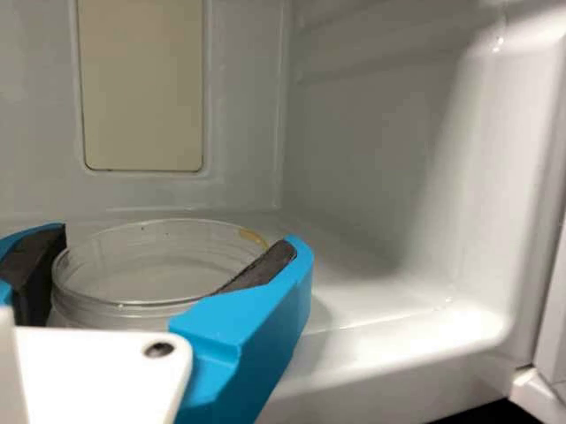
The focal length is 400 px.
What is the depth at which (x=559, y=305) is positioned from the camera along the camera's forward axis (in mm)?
165

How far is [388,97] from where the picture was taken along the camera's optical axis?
0.809 ft

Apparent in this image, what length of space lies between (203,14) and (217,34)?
1.9cm

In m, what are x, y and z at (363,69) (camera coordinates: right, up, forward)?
(0.054, 0.096, 0.270)

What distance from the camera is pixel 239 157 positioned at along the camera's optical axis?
397mm

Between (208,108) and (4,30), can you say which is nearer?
(4,30)

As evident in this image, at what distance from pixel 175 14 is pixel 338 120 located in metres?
0.168

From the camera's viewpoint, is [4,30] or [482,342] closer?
[482,342]

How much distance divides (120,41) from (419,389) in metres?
0.328

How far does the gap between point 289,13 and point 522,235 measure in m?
0.293

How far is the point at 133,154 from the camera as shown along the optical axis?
0.357 metres

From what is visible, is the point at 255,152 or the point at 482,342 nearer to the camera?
the point at 482,342

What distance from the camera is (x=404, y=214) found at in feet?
0.784

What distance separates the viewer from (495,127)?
6.88 inches

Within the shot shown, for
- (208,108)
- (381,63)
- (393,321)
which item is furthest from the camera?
(208,108)

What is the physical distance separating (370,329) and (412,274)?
6.1 cm

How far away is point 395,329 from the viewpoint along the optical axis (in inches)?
7.27

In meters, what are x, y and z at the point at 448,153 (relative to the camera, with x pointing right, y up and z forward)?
(0.084, 0.029, 0.202)

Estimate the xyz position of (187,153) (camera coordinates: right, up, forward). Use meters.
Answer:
(-0.089, 0.055, 0.375)

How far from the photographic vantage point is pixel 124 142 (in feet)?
1.150

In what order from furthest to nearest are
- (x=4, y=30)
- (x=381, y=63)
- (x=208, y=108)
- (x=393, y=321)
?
1. (x=208, y=108)
2. (x=4, y=30)
3. (x=381, y=63)
4. (x=393, y=321)

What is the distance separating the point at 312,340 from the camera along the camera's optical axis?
6.95 inches

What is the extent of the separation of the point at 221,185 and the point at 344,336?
0.818 feet
